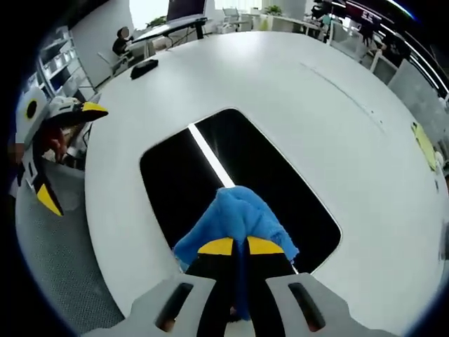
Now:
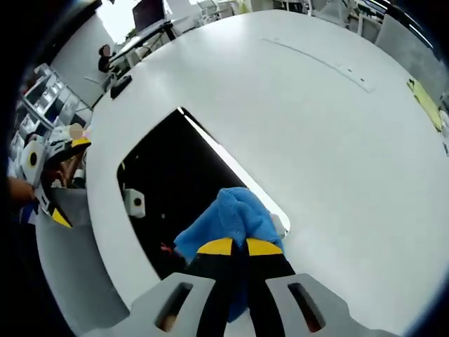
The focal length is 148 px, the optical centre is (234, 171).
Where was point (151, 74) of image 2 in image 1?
[176, 65]
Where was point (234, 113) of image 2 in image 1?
[286, 128]
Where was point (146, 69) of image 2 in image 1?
[172, 59]
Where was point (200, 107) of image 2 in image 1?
[249, 113]
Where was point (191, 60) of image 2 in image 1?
[229, 62]
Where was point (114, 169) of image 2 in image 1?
[128, 156]
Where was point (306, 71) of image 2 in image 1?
[337, 104]
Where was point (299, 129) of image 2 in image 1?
[338, 155]
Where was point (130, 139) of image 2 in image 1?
[155, 126]
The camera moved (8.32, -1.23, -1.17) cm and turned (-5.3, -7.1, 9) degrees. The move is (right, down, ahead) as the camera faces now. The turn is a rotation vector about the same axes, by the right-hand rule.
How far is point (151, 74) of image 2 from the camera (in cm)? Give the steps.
Match in image 1: (176, 65)
Lens distortion: too large to triangulate
Depth by eye ≈ 31.1 cm
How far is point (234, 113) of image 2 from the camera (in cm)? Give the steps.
Match in image 1: (286, 128)
Lens distortion: small
With the camera's turn undone = (286, 128) rotated by (5.3, 7.1, -9) degrees = (301, 100)
Disparity in x = 301 - 234 = 67 px
Pixels from centre = 301 - 234 = 67 px
Depth = (focal length · move right - pixels from centre · move ahead) / disparity = (148 · 8.32 - 67 · (-1.17)) / 67 = (1231.36 - (-78.39)) / 67 = 1309.75 / 67 = 19.5 cm
